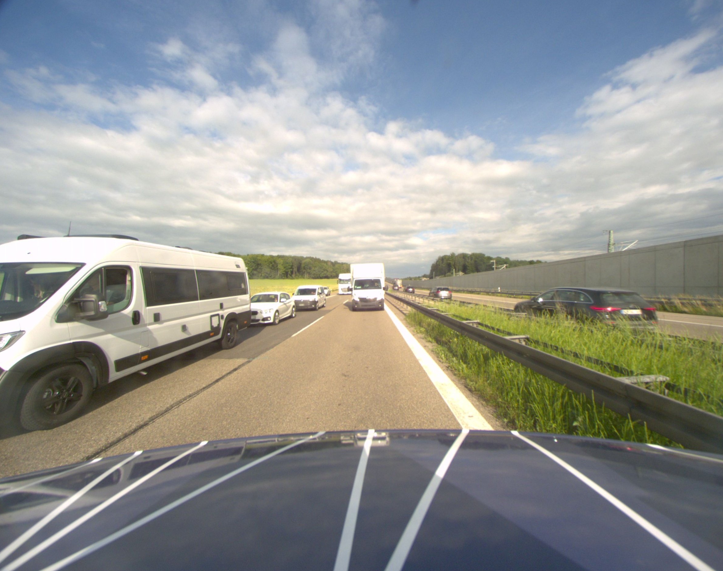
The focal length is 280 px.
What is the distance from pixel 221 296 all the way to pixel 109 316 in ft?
9.54

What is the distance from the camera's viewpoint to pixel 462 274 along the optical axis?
70.1 meters

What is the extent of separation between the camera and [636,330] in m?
4.12

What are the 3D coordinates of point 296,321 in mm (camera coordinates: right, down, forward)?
(-3183, 1800, 13910)

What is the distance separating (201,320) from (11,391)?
321cm

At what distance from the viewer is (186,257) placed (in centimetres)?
607

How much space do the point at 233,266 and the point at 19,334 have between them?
4.93 metres

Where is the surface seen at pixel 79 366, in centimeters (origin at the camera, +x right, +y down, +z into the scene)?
(-358, 104, 367)

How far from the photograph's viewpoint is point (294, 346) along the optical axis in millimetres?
8129

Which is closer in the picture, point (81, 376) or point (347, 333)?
point (81, 376)

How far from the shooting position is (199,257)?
7.58 metres

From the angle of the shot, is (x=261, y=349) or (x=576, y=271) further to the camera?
(x=576, y=271)

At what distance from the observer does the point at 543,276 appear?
39265 mm

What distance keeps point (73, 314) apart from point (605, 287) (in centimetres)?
3868

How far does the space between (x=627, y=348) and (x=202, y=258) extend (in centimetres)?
810

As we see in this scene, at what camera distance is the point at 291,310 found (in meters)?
14.2

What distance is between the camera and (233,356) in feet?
23.4

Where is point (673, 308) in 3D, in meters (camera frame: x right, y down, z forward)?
(7.26, 0.54, 6.17)

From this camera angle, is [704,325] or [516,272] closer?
[704,325]

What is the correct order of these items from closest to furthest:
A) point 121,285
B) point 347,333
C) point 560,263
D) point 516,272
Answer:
1. point 121,285
2. point 347,333
3. point 560,263
4. point 516,272

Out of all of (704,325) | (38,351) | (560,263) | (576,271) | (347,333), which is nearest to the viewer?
(38,351)

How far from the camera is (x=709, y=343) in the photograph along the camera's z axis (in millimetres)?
3279

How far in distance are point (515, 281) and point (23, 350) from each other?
5266 centimetres
